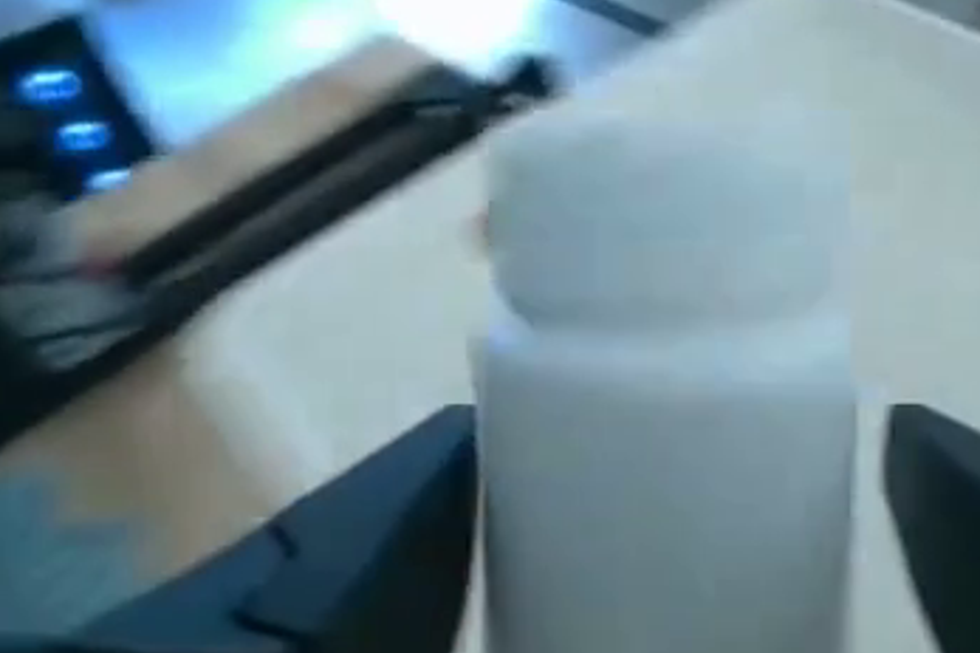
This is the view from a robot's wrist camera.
(1) What planar move lines the claw up with the cap at x=667, y=219, no forward motion?
Solution: The offset is 6 millimeters left and 33 millimeters up.
